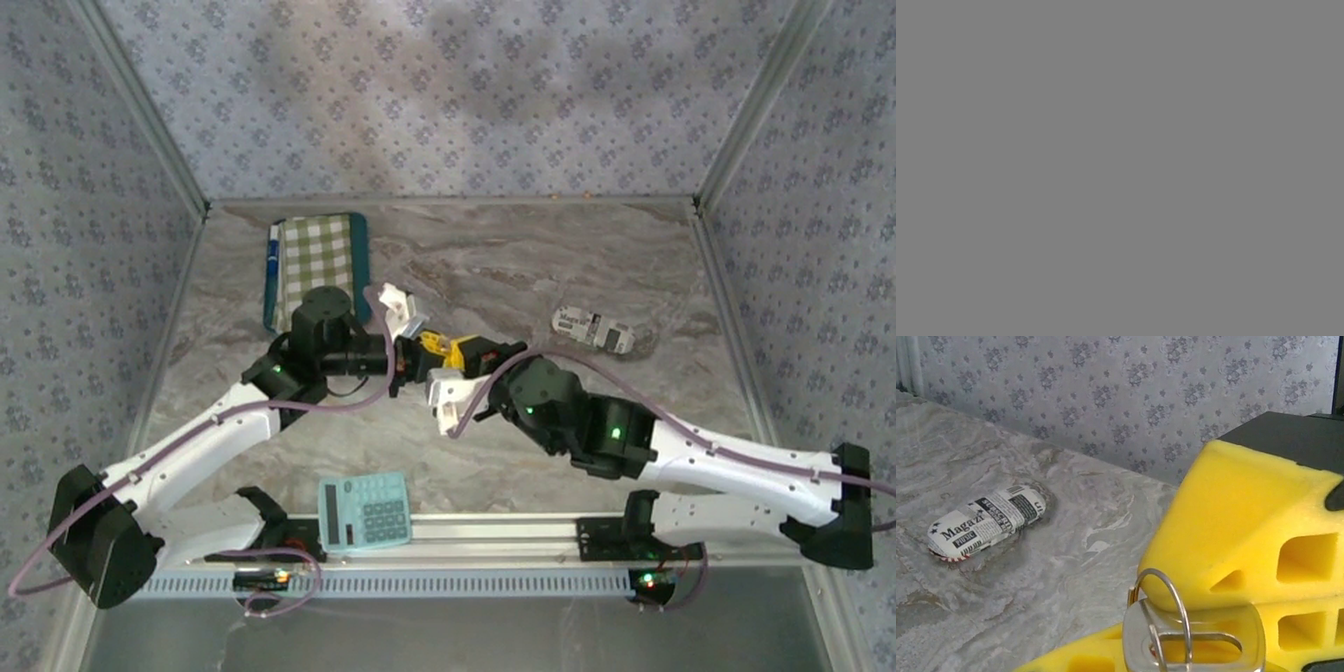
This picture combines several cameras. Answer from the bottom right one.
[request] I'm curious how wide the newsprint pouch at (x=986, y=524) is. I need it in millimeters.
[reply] It's about 64 mm across.
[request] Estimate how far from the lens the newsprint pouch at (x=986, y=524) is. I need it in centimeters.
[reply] Somewhere near 42.5 cm.
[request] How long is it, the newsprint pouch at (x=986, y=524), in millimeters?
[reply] It's about 163 mm long.
